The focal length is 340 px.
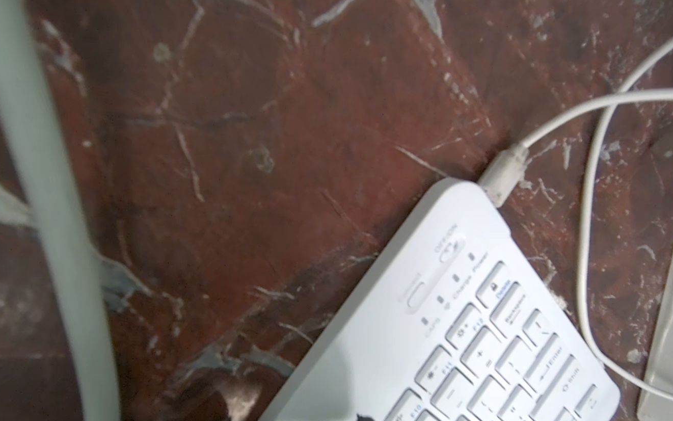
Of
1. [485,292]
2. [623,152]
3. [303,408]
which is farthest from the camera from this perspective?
[623,152]

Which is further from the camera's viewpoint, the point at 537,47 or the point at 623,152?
the point at 623,152

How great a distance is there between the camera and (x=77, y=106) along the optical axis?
0.214ft

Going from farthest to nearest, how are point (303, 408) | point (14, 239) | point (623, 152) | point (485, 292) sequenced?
point (623, 152)
point (485, 292)
point (303, 408)
point (14, 239)

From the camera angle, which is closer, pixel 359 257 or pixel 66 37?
pixel 66 37

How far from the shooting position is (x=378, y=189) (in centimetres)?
10.1

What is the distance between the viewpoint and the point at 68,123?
6.5cm

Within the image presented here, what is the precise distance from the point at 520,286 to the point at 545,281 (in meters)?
0.022

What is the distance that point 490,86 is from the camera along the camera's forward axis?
116 millimetres

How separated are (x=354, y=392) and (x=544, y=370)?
87mm

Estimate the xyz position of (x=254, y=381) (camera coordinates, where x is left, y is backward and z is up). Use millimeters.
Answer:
(23, -91, -45)

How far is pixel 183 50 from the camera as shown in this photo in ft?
0.242

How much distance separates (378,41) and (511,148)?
57mm

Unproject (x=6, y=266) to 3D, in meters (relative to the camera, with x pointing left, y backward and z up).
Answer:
(0.068, -0.062, -0.011)

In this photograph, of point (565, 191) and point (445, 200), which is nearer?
point (445, 200)

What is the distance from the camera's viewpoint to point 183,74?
74mm

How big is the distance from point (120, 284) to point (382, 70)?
83 millimetres

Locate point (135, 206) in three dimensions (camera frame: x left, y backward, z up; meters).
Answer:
(0.046, -0.072, 0.001)

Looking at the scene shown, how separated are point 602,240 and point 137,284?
176 mm

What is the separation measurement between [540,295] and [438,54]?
0.090m

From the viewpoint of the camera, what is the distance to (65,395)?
69mm

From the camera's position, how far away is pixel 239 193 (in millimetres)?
83

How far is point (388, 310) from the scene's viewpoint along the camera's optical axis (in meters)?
0.104
